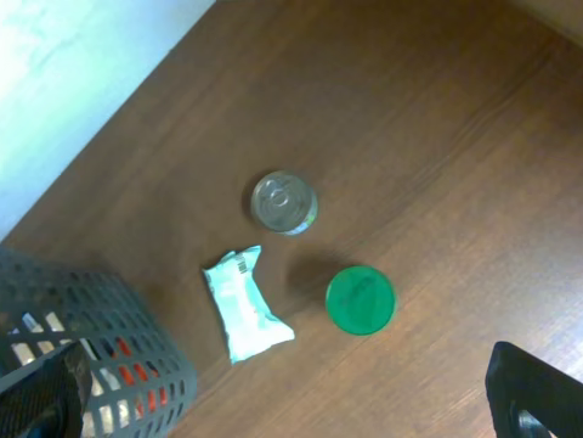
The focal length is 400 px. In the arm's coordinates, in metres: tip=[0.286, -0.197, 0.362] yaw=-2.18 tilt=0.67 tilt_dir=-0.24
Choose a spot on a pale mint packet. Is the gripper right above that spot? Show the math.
Pale mint packet: at (258, 330)
Spot straight below the gripper: (378, 313)
Error right in the image ~ -0.140 m
Error up in the image ~ -0.025 m
Image right, in the arm's axes = (cos(yaw), sin(yaw)) = (cos(-2.18), sin(-2.18)) = (-0.572, -0.820)
Image up, in the arm's axes = (-sin(yaw), cos(yaw)) = (0.820, -0.572)
Move = error right * image right + error up * image up = -0.140 * (-0.572, -0.820) + (-0.025) * (0.820, -0.572) = (0.060, 0.129) m
Goal = tip + move = (0.286, -0.197) + (0.060, 0.129) = (0.346, -0.068) m
Distance to move = sqrt(0.060**2 + 0.129**2) = 0.142 m
Lined up (within 0.02 m)? 0.142 >= 0.02, so no
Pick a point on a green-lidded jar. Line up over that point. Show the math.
Green-lidded jar: at (360, 292)
Spot straight below the gripper: (378, 313)
Error right in the image ~ -0.017 m
Error up in the image ~ 0.019 m
Image right, in the arm's axes = (cos(yaw), sin(yaw)) = (cos(-2.18), sin(-2.18)) = (-0.572, -0.820)
Image up, in the arm's axes = (-sin(yaw), cos(yaw)) = (0.820, -0.572)
Move = error right * image right + error up * image up = -0.017 * (-0.572, -0.820) + 0.019 * (0.820, -0.572) = (0.025, 0.003) m
Goal = tip + move = (0.286, -0.197) + (0.025, 0.003) = (0.311, -0.194) m
Distance to move = sqrt(0.025**2 + 0.003**2) = 0.025 m
Lined up before moving (within 0.02 m)? 0.025 >= 0.02, so no
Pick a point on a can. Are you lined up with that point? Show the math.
Can: at (284, 201)
Spot straight below the gripper: (378, 313)
Error right in the image ~ -0.108 m
Error up in the image ~ 0.125 m
Image right, in the arm's axes = (cos(yaw), sin(yaw)) = (cos(-2.18), sin(-2.18)) = (-0.572, -0.820)
Image up, in the arm's axes = (-sin(yaw), cos(yaw)) = (0.820, -0.572)
Move = error right * image right + error up * image up = -0.108 * (-0.572, -0.820) + 0.125 * (0.820, -0.572) = (0.164, 0.017) m
Goal = tip + move = (0.286, -0.197) + (0.164, 0.017) = (0.450, -0.180) m
Distance to move = sqrt(0.164**2 + 0.017**2) = 0.165 m
Lined up (within 0.02 m)? 0.165 >= 0.02, so no
